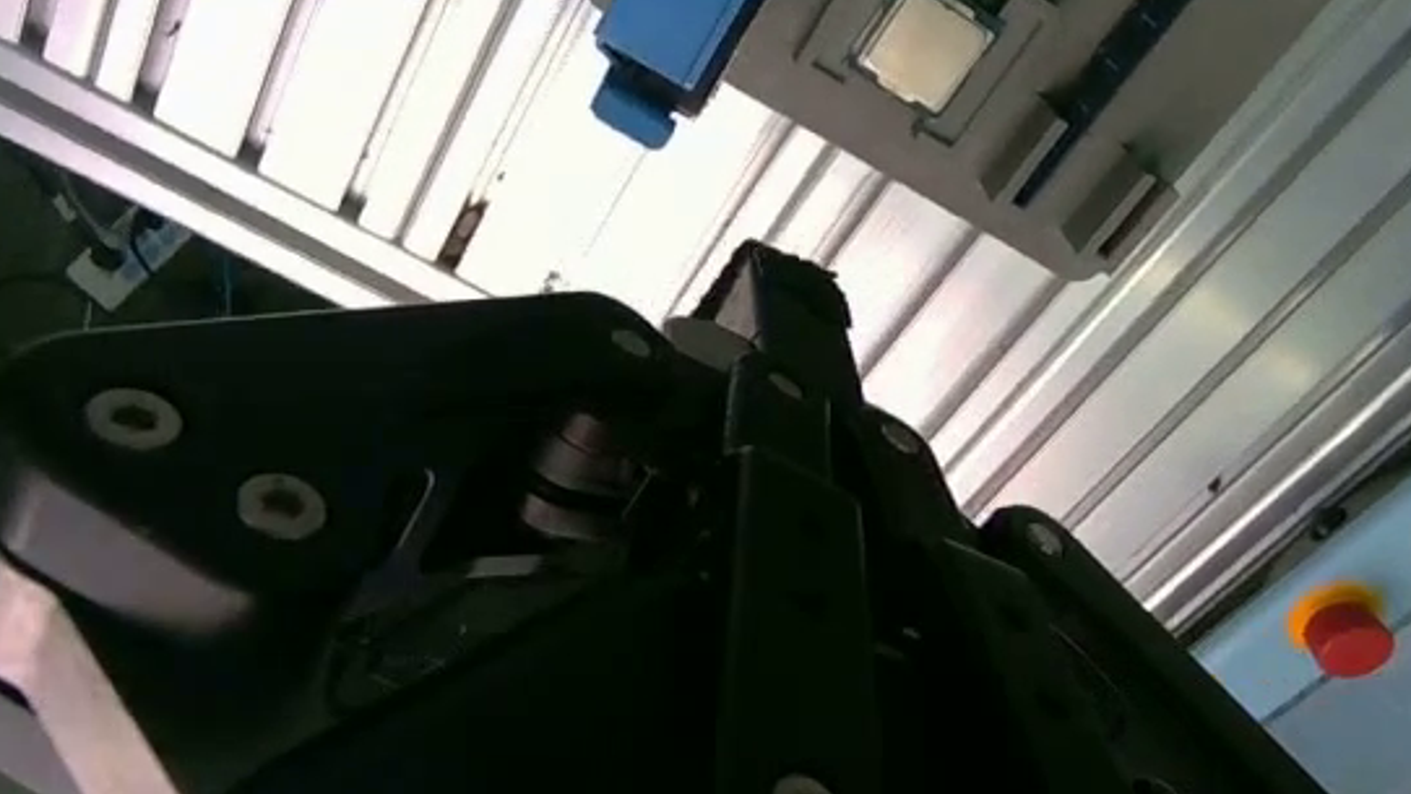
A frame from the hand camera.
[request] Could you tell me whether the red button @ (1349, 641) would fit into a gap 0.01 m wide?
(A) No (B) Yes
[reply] (A)
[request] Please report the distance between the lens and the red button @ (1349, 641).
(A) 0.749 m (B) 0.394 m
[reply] (B)
